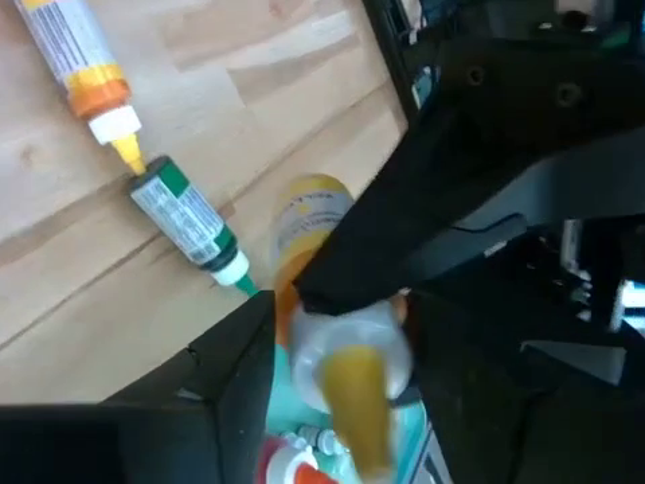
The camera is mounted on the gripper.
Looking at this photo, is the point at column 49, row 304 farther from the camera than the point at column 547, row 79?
yep
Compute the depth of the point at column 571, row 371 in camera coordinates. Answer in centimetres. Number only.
6.9
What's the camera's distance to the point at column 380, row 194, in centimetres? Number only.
10.7
